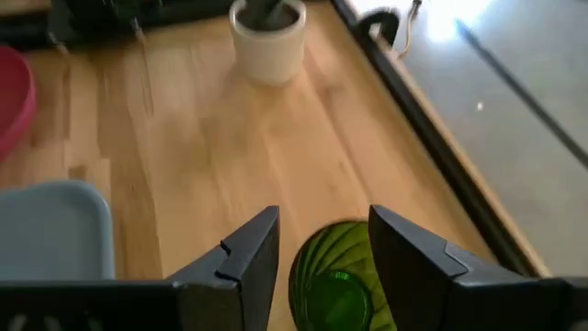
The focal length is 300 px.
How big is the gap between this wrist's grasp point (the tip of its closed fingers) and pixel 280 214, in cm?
21.6

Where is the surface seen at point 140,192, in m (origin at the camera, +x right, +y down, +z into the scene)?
(-0.175, 0.029, 0.326)

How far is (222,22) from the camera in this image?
47.7cm

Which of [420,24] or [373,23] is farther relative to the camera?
[420,24]

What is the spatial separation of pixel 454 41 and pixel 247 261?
2153 millimetres

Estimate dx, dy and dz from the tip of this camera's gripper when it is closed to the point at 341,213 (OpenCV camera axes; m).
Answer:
(0.034, 0.033, 0.214)

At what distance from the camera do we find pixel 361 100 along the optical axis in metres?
0.41

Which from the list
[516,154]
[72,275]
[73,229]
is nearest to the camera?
[72,275]

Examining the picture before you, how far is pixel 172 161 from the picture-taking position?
0.35 meters

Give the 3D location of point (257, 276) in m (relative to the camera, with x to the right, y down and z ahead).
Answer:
(-0.010, 0.026, 0.070)

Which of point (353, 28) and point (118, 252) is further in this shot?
point (353, 28)

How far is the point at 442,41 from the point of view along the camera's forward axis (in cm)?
182.0

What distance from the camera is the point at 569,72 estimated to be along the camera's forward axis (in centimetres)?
172.3

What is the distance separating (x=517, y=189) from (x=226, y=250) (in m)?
1.60

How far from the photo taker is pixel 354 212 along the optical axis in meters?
0.32

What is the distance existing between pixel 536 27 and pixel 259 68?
7.655 feet

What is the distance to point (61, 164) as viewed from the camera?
1.113 feet

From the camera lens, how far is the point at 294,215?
320 mm

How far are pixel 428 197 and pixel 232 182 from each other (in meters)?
0.22

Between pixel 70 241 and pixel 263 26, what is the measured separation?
31.5 cm

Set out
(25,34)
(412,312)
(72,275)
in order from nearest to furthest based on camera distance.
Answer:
(412,312) → (72,275) → (25,34)

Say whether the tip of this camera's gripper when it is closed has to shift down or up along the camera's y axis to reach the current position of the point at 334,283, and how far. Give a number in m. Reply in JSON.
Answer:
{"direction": "down", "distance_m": 0.090}

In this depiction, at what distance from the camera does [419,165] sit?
356mm

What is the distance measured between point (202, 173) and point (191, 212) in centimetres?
4.8

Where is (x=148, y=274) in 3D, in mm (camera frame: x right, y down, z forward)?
(-146, 104, 285)

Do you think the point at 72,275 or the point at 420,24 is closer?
the point at 72,275

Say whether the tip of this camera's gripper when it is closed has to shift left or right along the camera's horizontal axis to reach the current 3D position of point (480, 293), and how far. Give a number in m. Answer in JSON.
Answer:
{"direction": "right", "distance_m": 0.021}
